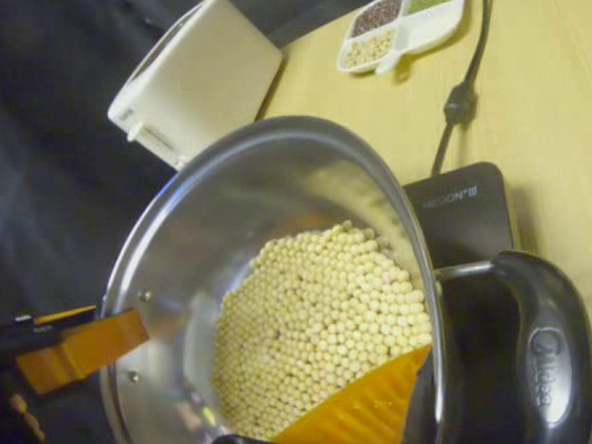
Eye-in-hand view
Q: Let me know whether the cooktop at [460, 207] is farther from the camera than 50 cm. Return a boolean.
A: False
Q: how about the point at [393, 307], is it farther than 10 cm from the camera
Return a boolean.
A: True
Q: The point at [169, 247] — depth? (Unit: cm) A rough figure will do.
A: 29 cm
Q: Of the two, the point at [277, 53] and the point at [363, 343], which one is farther back?
A: The point at [277, 53]
Q: What's the distance from my viewpoint to the point at [216, 106]? (Unit: cm) A rough figure will do.
A: 49 cm
Q: What depth does the camera see the point at [182, 377] at? (Unit: cm) A rough figure will do.
A: 28 cm
